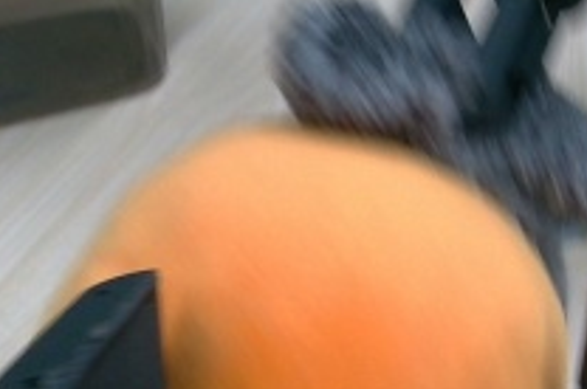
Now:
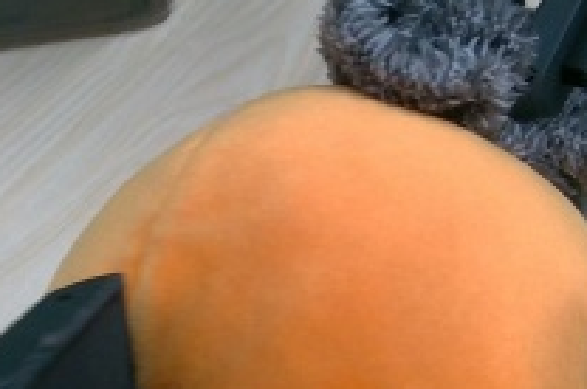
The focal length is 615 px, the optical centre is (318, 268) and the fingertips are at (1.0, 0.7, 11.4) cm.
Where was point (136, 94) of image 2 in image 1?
[136, 157]
